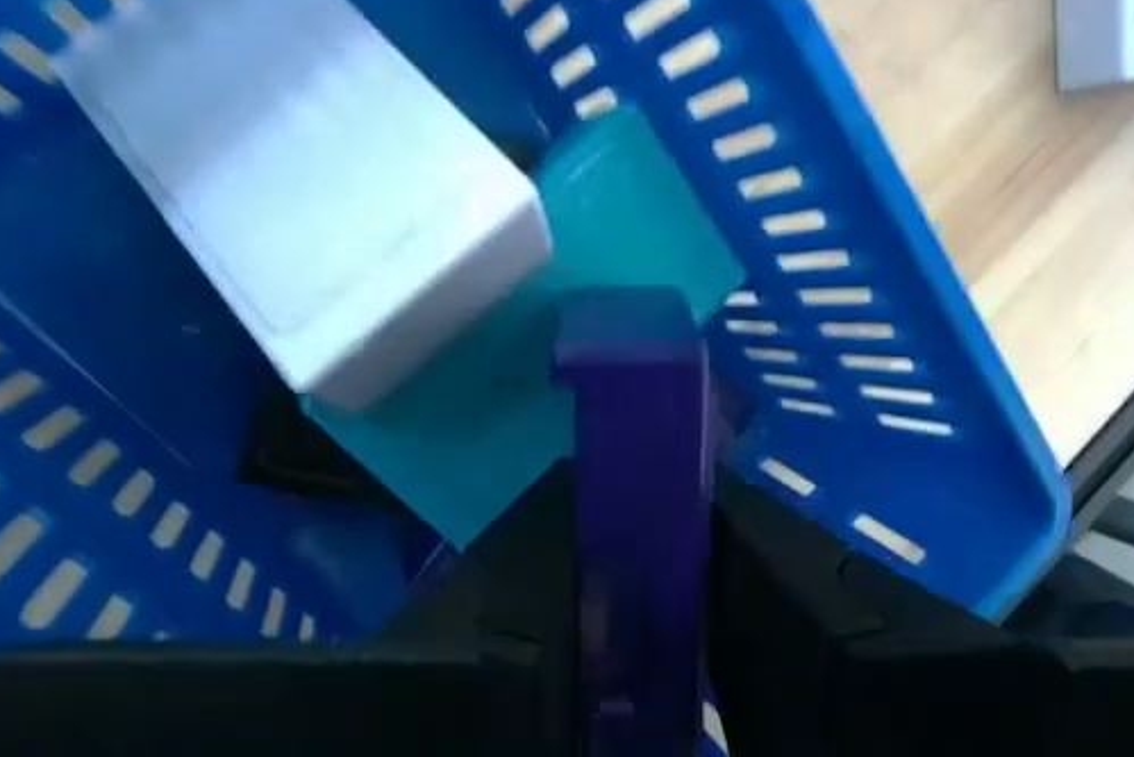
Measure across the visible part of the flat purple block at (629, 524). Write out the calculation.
Real size ≈ 1.4 cm
Edge pixels: (577, 529), (710, 518)
Size in the image = √((710 - 577)² + (529 - 518)²) = 133 px
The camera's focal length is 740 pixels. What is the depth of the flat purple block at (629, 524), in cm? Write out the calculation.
Depth = focal length × real size / size in the image = 740 × 1.4 / 133 = 7.8 cm
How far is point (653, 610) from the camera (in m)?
0.077
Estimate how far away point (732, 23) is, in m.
0.091
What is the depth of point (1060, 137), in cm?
18.3
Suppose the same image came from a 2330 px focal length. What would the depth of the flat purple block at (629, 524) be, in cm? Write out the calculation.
Depth = focal length × real size / size in the image = 2330 × 1.4 / 133 = 24.5 cm
